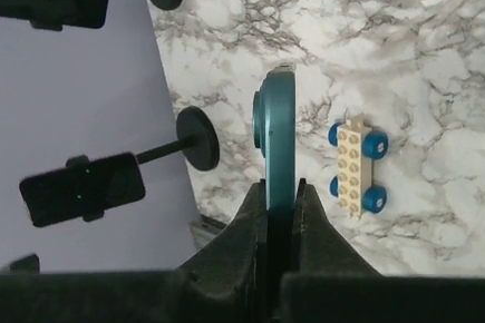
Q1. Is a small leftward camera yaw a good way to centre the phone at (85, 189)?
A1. yes

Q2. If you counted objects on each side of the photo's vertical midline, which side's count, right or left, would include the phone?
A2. left

